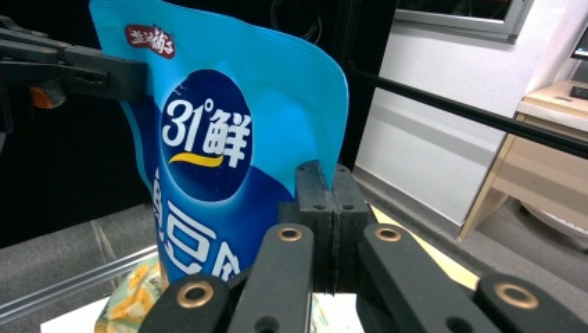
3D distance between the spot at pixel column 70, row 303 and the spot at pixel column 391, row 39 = 175 cm
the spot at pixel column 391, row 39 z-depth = 149 cm
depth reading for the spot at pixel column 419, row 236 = 148 cm
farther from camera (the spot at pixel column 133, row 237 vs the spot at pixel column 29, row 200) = the spot at pixel column 133, row 237
